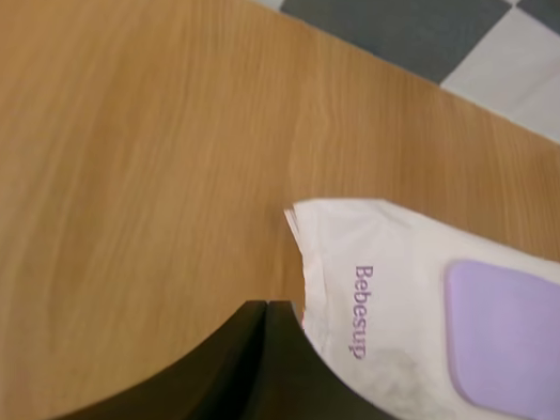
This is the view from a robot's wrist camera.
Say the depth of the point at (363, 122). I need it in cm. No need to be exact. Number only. 32
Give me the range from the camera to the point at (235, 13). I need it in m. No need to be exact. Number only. 0.31
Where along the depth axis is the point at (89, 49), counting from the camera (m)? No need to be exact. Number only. 0.26
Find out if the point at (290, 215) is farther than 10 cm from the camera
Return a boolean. true
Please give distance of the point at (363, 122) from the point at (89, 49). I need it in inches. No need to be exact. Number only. 8
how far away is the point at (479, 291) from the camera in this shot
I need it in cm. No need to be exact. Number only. 20
